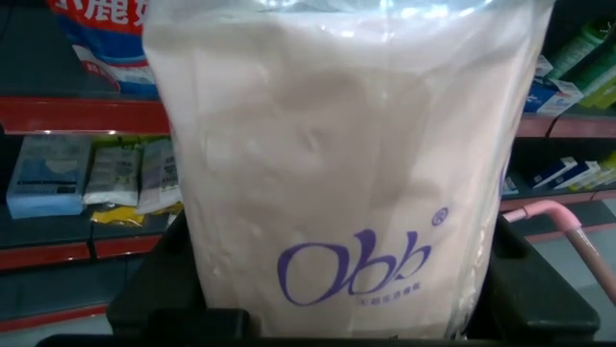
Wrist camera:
Q: how far away is the pink tube at pixel [568, 226] from point [41, 95]
A: 74.8 cm
Q: How far away from the viewer does the pink tube at pixel [568, 226] sit?
A: 51.8 cm
Q: How much extra depth does point [598, 226] have over point [595, 27]?
A: 102.0 cm
Q: Which is nearest the camera out of point [41, 95] and point [149, 144]?
A: point [41, 95]
Q: Of point [510, 206] and point [551, 245], which one is farther from the camera?
A: point [551, 245]
Q: Point [525, 188] is how far from the camera?
A: 107.5 cm
